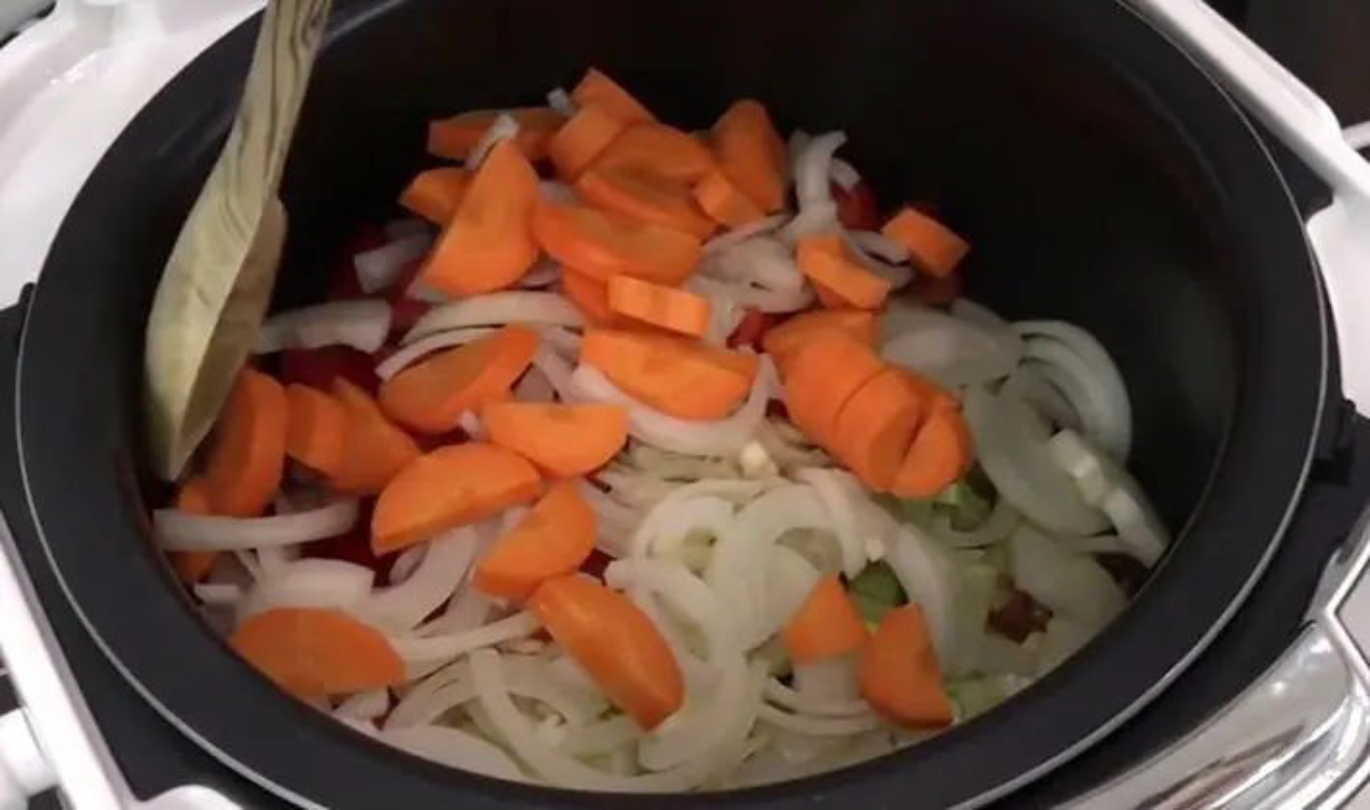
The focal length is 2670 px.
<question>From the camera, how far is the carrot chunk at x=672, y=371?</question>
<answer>about 604 millimetres</answer>
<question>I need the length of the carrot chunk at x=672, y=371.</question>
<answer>about 39 millimetres</answer>
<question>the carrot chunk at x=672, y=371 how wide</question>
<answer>about 17 millimetres</answer>
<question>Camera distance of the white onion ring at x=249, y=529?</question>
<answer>about 571 millimetres</answer>
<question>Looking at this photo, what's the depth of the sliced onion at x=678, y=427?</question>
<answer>about 607 millimetres</answer>
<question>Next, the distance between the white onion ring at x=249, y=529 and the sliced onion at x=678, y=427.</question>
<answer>about 101 millimetres</answer>
